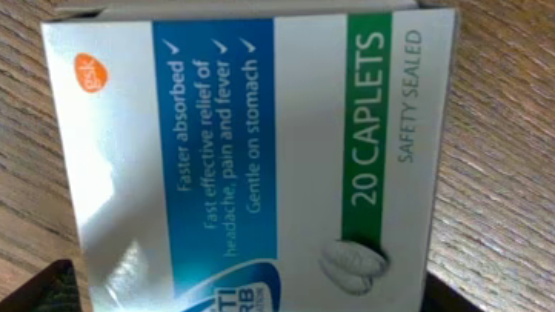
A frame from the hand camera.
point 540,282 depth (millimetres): 111
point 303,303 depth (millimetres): 74
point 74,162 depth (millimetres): 64
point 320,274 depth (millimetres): 72
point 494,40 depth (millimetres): 90
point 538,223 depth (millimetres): 105
